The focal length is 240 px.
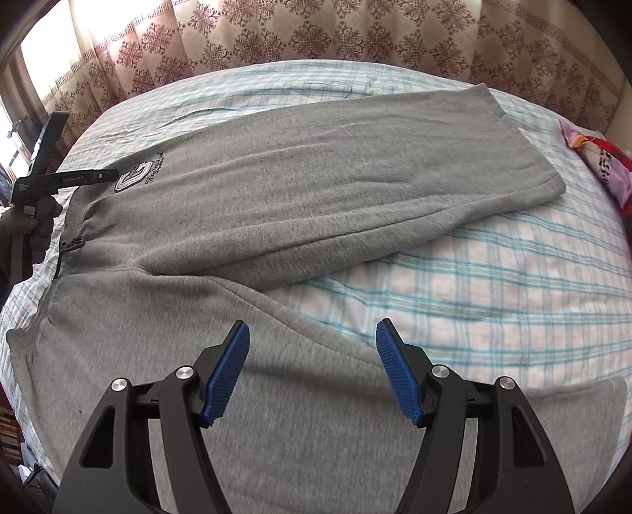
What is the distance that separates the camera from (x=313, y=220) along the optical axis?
18.2cm

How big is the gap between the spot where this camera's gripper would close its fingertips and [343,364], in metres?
0.029

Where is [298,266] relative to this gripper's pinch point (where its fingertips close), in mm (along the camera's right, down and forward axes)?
(-11, -33, 40)

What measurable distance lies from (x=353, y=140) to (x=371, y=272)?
15.8 centimetres

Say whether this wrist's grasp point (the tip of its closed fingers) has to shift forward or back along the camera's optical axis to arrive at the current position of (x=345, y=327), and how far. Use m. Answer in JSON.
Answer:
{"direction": "forward", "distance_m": 0.031}

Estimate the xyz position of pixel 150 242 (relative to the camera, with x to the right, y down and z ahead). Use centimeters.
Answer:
(-16.0, -1.9, 20.1)

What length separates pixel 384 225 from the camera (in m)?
0.175

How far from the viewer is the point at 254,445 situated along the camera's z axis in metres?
0.114

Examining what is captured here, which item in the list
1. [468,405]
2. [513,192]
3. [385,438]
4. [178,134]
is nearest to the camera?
[468,405]

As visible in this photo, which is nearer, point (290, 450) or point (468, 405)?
point (468, 405)

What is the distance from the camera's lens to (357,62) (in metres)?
0.373

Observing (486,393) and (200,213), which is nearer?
(486,393)

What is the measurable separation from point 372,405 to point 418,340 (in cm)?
5.7

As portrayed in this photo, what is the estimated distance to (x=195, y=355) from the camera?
0.487 feet

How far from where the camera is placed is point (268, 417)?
123 millimetres

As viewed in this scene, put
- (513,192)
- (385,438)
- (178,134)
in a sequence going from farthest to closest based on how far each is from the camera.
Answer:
(178,134), (513,192), (385,438)

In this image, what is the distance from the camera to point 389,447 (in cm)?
10.7

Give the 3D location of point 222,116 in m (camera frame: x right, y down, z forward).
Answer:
(-0.146, -0.234, 0.325)

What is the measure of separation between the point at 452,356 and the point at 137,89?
1161 millimetres

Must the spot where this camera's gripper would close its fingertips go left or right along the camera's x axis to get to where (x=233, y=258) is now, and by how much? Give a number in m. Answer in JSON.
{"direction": "left", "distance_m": 0.059}

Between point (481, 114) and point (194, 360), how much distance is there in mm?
471

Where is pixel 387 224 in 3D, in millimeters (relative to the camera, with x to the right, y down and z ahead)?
(56, -27, 175)

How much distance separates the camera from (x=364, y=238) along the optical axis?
17.0 centimetres

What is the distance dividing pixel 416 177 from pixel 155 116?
501 mm

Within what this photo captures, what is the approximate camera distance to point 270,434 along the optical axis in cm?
11.7

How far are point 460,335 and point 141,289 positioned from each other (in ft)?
0.826

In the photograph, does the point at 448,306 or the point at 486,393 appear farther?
the point at 448,306
